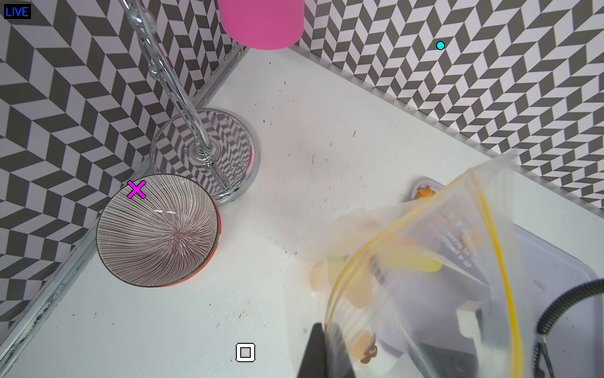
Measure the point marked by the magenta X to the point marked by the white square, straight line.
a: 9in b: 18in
a
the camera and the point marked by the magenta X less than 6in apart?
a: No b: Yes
a
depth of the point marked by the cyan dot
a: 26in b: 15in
b
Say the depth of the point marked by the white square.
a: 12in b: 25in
a
